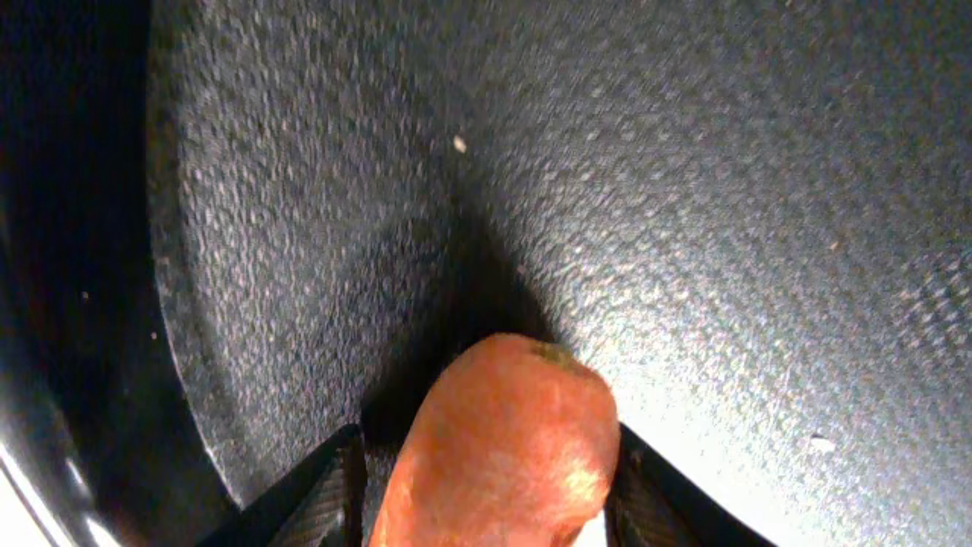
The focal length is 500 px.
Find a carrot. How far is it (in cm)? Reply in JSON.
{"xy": [508, 458], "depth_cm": 7.1}
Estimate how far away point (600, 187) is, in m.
0.09
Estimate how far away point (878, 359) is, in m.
0.12
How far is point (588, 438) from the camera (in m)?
0.07
